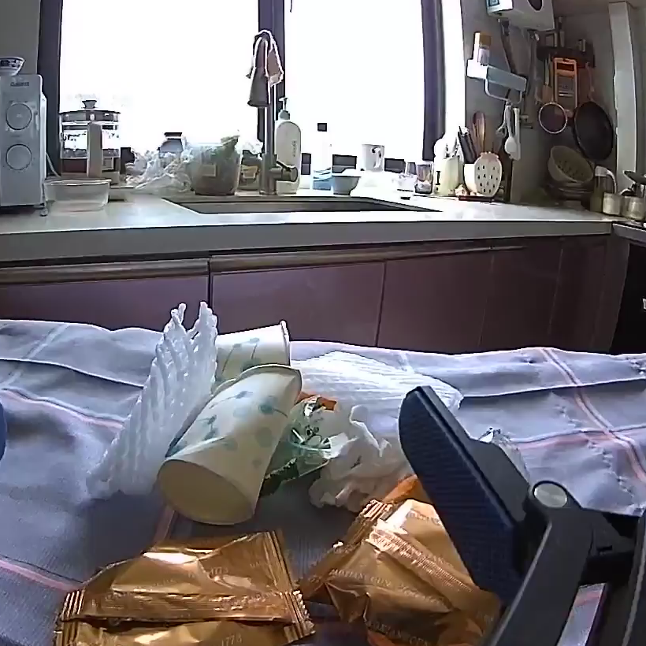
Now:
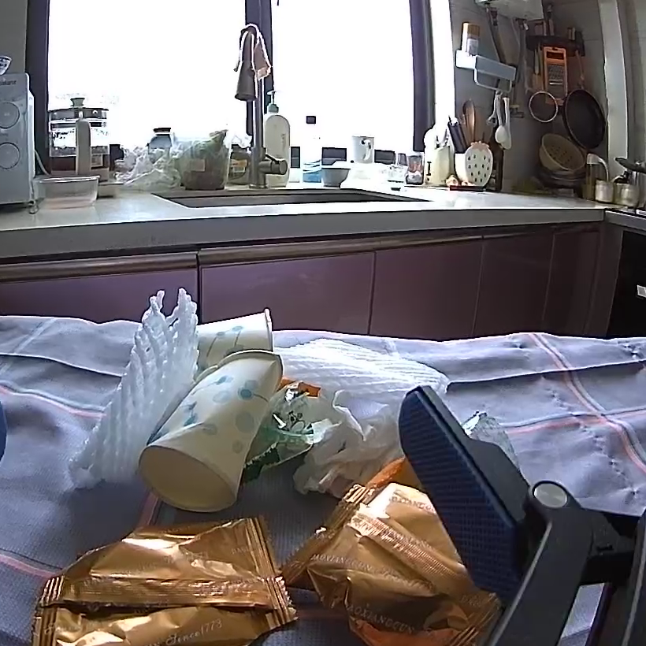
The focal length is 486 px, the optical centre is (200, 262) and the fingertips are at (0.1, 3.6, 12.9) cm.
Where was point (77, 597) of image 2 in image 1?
[98, 612]
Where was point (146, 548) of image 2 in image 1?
[167, 563]
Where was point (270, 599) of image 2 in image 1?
[288, 613]
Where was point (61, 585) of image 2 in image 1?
[82, 600]
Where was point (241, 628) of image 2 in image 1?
[260, 641]
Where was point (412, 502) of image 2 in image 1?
[429, 518]
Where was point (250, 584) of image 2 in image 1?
[268, 598]
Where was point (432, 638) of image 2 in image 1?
out of view
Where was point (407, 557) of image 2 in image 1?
[424, 573]
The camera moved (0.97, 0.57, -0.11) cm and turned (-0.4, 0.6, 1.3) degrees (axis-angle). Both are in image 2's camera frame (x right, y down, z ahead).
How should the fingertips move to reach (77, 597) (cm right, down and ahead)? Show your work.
Same point in image 1: (98, 612)
Lens distortion: too large to triangulate
Estimated depth ~ 15.2 cm
Right of the camera ~ -4.8 cm
Down from the camera ~ 13.1 cm
From the fingertips = (right, down, depth) - fingertips = (-4.8, 13.1, 15.2) - (0.1, 3.6, 12.9) = (-4.9, 9.5, 2.3) cm
Would closing now pinch that exact spot? no
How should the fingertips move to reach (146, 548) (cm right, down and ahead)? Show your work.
Same point in image 1: (167, 563)
Lens distortion: too large to triangulate
Estimated depth ~ 17.9 cm
Right of the camera ~ -2.3 cm
Down from the camera ~ 12.1 cm
From the fingertips = (right, down, depth) - fingertips = (-2.3, 12.1, 17.9) - (0.1, 3.6, 12.9) = (-2.4, 8.5, 5.0) cm
Would closing now pinch that exact spot? no
